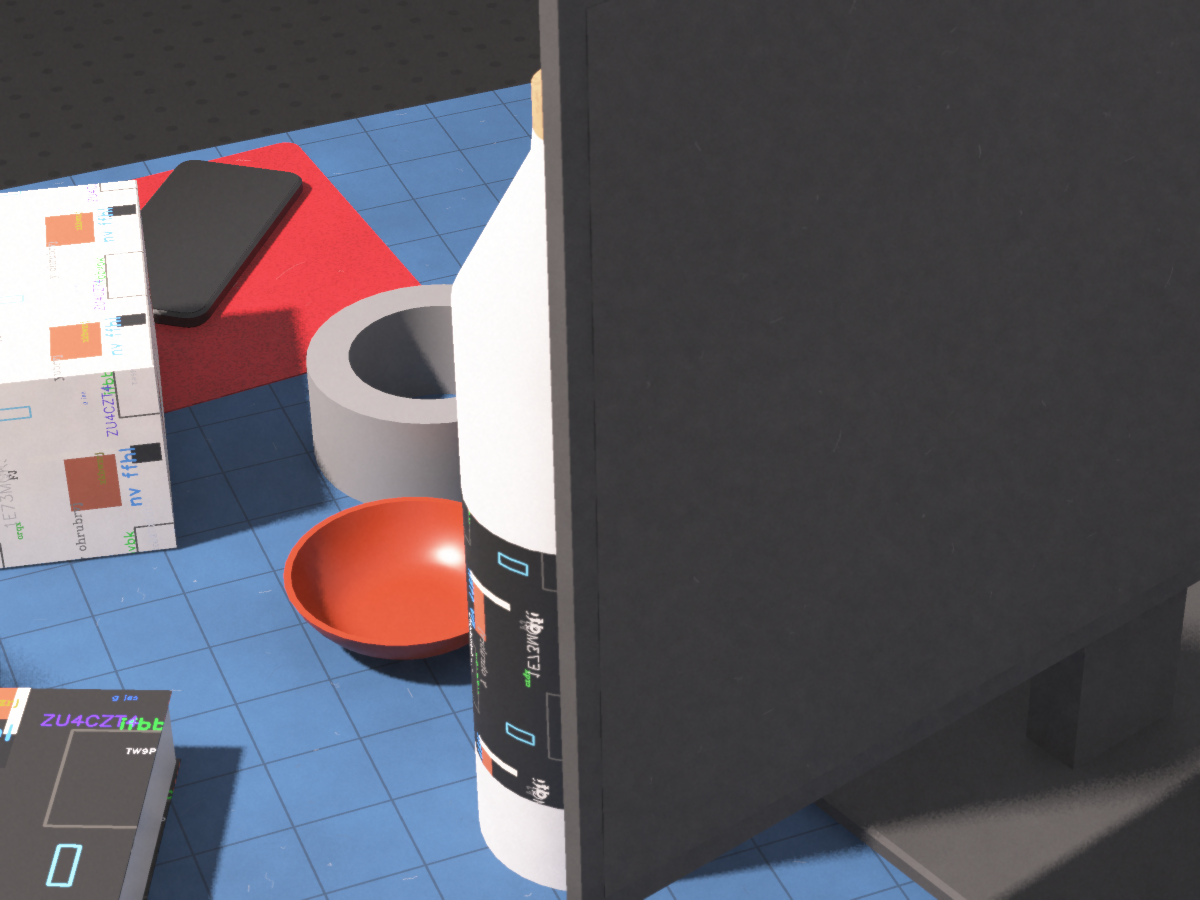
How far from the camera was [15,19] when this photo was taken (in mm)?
3527

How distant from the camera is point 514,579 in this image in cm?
98.5

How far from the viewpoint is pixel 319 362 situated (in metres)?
1.266

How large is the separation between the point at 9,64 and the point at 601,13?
2.794 m

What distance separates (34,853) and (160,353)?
1.255ft

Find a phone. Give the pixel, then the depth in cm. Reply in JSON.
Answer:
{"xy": [209, 233], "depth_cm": 143.5}

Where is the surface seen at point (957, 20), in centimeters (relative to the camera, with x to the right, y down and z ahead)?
(10.4, -12.5, 83.9)

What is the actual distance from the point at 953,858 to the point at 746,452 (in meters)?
0.256

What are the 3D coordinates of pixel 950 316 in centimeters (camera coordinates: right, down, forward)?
(11.0, -4.2, 90.1)

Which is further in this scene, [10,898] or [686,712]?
[10,898]

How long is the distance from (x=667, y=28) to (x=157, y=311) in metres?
0.656

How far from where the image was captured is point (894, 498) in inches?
36.43

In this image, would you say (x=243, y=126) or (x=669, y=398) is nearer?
(x=669, y=398)

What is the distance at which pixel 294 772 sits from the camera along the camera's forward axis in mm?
1116

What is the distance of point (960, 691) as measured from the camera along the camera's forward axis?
3.285ft

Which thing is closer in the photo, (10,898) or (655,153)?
(655,153)

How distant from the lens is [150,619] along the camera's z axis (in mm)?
1196

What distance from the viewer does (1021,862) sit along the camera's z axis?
1.054 metres
